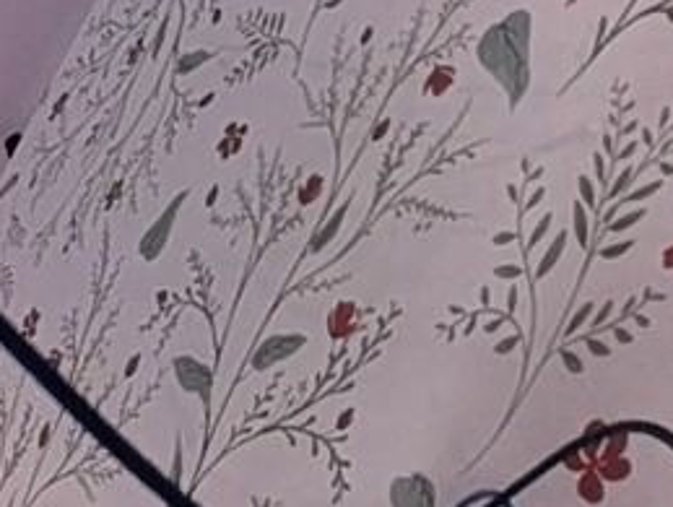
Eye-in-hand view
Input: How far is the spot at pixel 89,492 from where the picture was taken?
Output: Approximately 30.8 cm
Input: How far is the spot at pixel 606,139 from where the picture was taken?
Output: Approximately 21.1 cm
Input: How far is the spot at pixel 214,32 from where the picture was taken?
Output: Approximately 38.3 cm
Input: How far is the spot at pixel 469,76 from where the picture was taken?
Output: Approximately 25.5 cm
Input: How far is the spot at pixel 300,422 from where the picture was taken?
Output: Approximately 24.8 cm
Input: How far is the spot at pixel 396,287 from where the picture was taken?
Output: Approximately 24.3 cm
